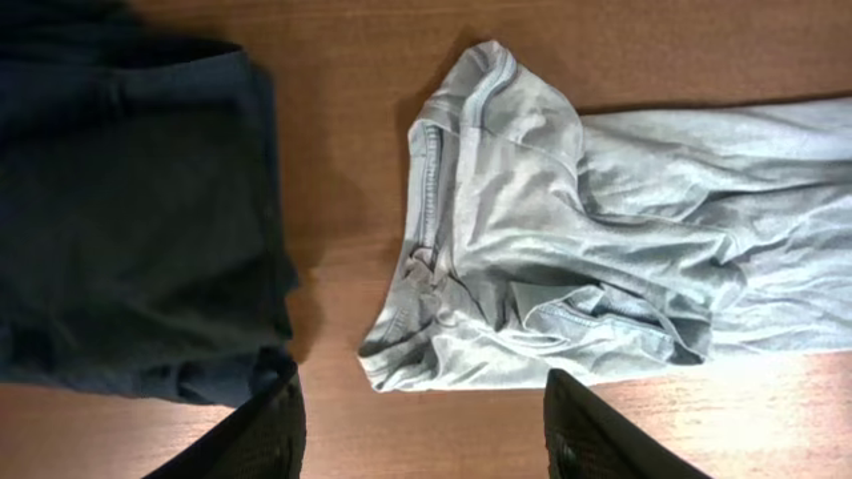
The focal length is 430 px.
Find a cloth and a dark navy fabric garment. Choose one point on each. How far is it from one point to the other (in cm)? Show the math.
Cloth: pixel (629, 241), depth ≈ 29.7 cm
Dark navy fabric garment: pixel (149, 274), depth ≈ 24.3 cm
Gap across the image ≈ 29.7 cm
Depth gap = 29.7 − 24.3 = 5.4 cm
Straight-line distance = √(gap across the image² + depth gap²) = √(29.7² + 5.4²) = 30.2 cm
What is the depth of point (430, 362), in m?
0.317
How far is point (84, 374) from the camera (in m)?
0.258
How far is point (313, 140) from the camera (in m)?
0.296
